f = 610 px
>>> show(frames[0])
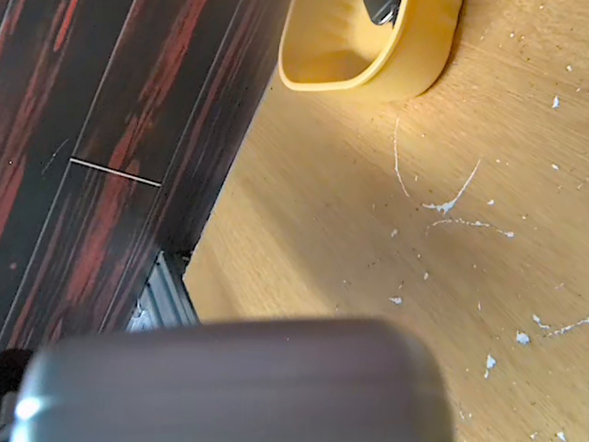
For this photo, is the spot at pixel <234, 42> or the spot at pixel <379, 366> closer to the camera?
The spot at pixel <379, 366> is nearer the lens.
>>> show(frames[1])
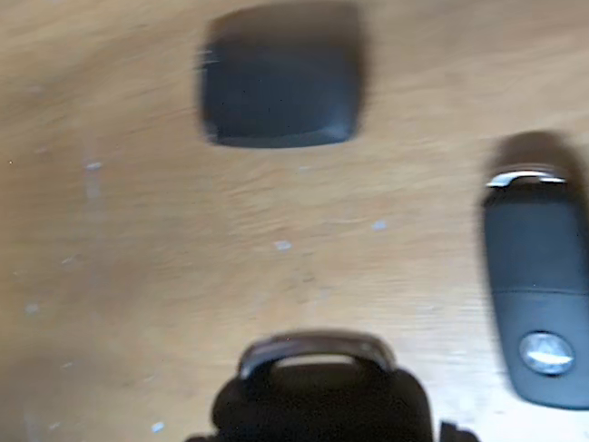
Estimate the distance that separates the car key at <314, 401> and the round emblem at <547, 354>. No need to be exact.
Around 130 mm.
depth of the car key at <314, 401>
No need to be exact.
82 mm from the camera.
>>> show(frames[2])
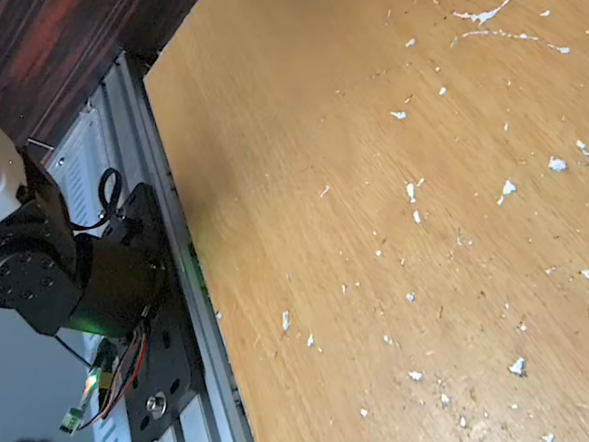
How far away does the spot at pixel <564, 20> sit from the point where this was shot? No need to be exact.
Its depth is about 296 mm.
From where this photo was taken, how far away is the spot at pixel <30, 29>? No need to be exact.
Roughly 633 mm from the viewpoint.
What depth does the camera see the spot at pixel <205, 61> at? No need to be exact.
Looks like 551 mm.
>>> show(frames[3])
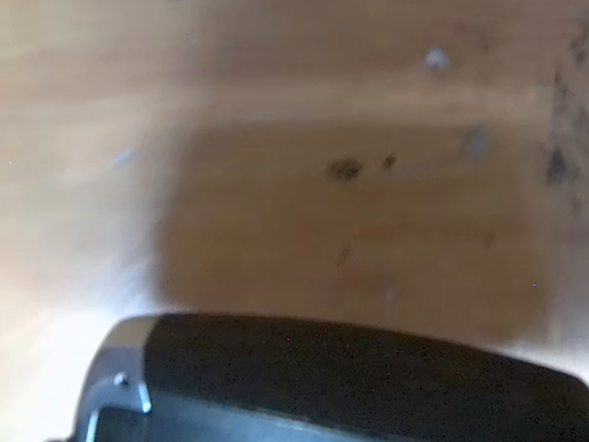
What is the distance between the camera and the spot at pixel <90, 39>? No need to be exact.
98 mm or so.
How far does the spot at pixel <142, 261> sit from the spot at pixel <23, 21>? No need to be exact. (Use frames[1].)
The distance is about 133 mm.
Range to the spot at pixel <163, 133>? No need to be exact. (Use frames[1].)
Estimated at 275 mm.
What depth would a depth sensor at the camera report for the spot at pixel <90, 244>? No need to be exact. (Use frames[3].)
115 mm, roughly.
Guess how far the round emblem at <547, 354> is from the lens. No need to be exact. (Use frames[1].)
That's 188 mm.
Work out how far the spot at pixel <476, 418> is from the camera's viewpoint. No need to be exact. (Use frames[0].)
It's roughly 370 mm from the lens.
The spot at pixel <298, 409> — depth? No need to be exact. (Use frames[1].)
81 mm, roughly.
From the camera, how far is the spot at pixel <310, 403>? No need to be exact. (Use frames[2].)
Approximately 354 mm.
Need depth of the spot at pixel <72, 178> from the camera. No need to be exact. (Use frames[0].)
Maybe 713 mm.
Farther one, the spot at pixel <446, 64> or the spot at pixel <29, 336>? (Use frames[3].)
Probably the spot at pixel <29, 336>.
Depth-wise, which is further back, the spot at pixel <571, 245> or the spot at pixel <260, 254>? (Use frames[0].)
the spot at pixel <260, 254>
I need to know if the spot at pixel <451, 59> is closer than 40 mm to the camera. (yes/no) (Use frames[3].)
no
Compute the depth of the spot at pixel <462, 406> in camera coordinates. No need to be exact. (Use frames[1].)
Somewhere near 228 mm.
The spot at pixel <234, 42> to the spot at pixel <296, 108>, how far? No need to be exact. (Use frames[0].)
The distance is about 157 mm.
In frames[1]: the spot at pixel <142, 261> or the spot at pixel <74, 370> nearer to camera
It's the spot at pixel <142, 261>.
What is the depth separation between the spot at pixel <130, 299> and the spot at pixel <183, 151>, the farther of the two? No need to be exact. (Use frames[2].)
That's about 76 mm.
